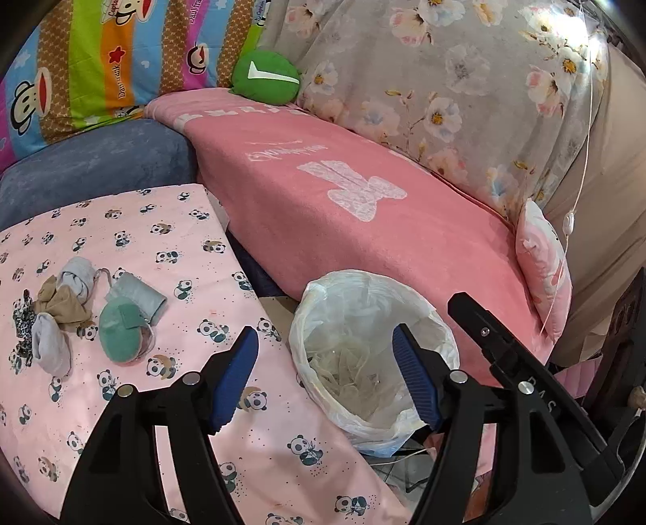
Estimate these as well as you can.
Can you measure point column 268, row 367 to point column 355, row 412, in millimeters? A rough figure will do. 265
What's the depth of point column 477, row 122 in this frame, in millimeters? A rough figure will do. 686
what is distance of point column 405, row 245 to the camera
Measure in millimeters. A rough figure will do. 456
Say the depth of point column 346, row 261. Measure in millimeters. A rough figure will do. 459
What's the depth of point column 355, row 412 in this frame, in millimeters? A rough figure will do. 414
